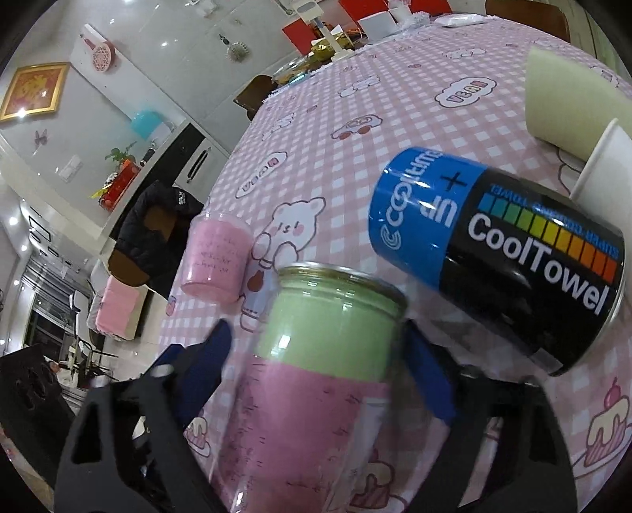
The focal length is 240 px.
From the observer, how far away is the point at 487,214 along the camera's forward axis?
6.4 cm

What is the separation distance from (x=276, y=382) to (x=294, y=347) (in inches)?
0.58

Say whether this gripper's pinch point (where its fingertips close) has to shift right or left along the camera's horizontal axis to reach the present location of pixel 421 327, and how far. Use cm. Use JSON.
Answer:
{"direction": "right", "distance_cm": 5.6}

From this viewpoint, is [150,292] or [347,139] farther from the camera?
[150,292]

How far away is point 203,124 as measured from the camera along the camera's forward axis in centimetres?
121.5

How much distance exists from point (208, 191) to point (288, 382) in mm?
1357

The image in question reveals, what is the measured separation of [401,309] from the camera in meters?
0.097

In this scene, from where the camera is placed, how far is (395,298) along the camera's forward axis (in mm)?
93

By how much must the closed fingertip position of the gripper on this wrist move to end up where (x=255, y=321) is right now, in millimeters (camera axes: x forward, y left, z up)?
(61, 49, -15)

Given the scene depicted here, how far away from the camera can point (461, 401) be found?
0.194 feet

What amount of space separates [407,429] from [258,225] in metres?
0.233

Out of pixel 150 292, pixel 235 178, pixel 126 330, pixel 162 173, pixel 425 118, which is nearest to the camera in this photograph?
pixel 425 118

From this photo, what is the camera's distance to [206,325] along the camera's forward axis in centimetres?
22.5

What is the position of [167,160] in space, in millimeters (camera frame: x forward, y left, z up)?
(1034, 769, 506)

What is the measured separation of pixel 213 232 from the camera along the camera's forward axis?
0.660ft

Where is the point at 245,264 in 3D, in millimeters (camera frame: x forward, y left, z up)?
(221, 64, -7)

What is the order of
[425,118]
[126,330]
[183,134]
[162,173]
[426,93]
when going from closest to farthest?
[425,118]
[426,93]
[162,173]
[183,134]
[126,330]

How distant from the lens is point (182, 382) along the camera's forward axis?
0.071 meters

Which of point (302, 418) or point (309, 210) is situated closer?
point (302, 418)

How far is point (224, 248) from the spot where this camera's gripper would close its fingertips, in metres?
0.113

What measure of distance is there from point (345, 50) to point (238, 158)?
0.482 m

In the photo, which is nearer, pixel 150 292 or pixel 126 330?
pixel 126 330

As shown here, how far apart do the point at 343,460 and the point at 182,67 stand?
1564 millimetres

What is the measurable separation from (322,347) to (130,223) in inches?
37.81

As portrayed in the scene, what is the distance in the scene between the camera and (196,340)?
0.735 feet

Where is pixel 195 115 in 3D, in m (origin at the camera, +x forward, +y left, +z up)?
(1.159, 0.720, 0.857)

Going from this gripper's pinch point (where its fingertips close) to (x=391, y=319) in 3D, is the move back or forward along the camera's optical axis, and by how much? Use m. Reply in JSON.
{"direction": "back", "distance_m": 0.038}
